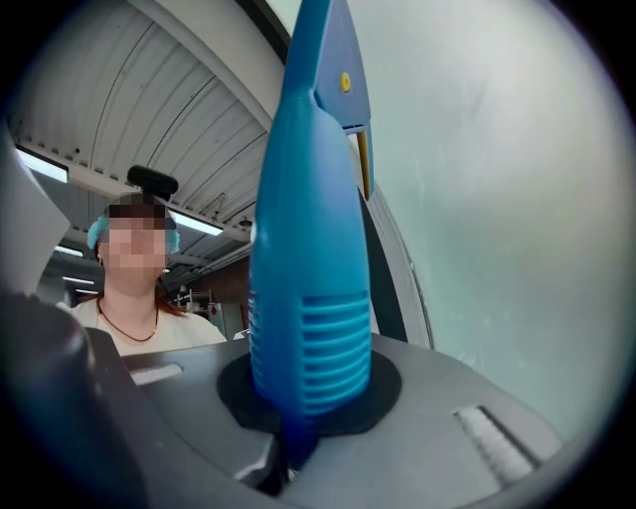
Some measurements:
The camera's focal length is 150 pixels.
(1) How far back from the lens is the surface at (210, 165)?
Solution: 1.39 m
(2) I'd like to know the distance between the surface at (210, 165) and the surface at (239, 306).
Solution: 2.85 m
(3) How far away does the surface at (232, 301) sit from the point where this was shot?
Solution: 3.19 m
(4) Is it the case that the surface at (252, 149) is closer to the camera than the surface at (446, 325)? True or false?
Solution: false
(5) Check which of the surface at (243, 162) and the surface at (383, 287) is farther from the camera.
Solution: the surface at (243, 162)
